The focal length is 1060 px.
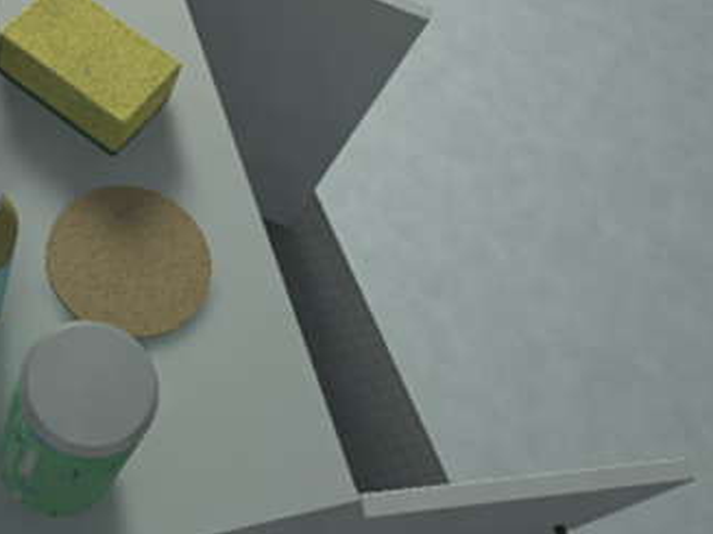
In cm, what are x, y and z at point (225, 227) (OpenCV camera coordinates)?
(-8.3, -2.5, 68.0)

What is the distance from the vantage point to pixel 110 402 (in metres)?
0.474

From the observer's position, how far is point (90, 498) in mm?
538

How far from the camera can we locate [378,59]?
0.872m

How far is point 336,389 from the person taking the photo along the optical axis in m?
1.049

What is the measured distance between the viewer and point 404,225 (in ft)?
7.678

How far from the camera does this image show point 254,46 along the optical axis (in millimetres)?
884

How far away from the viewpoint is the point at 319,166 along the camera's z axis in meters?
1.008

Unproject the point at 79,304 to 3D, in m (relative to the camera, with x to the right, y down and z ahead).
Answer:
(-0.163, 0.023, 0.615)

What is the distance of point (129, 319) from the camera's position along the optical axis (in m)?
0.623

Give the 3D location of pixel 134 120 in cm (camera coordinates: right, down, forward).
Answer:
(-13.8, -9.2, 65.4)

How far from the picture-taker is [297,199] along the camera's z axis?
1.060 metres
